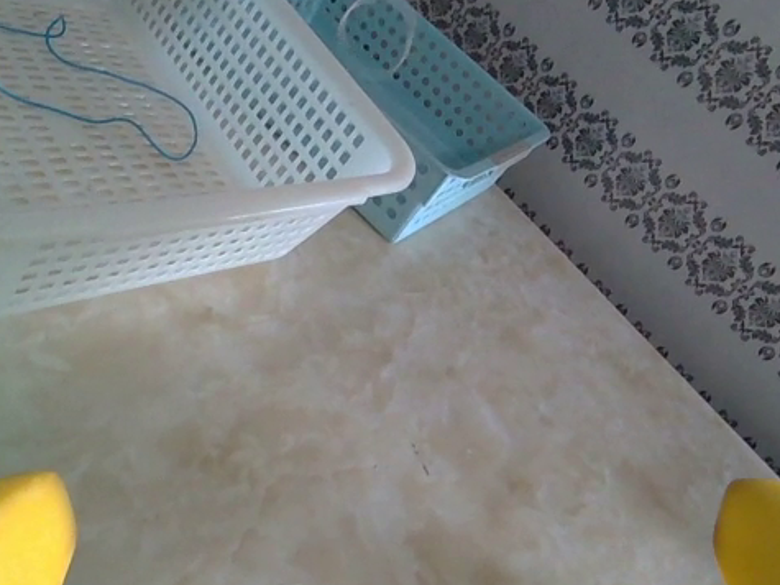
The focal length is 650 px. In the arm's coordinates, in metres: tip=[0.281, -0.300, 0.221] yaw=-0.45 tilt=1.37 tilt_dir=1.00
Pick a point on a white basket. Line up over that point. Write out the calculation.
White basket: at (211, 20)
Where the gripper would land: below the picture
Offset right in the picture ≈ -0.080 m
Offset up in the picture ≈ 0.417 m
Picture right, in the arm's axes = (cos(yaw), sin(yaw)) = (cos(-0.45), sin(-0.45)) = (0.900, -0.435)
Picture up, in the arm's axes = (-sin(yaw), cos(yaw)) = (0.435, 0.900)
Move = offset right × picture right + offset up × picture up = -0.080 × (0.900, -0.435) + 0.417 × (0.435, 0.900) = (0.109, 0.410) m
New position = tip + move = (0.281, -0.300) + (0.109, 0.410) = (0.390, 0.110) m
Distance to move = √(0.109² + 0.410²) = 0.424 m
Lined up before moving (within 0.02 m)? 0.424 ≥ 0.02, so no
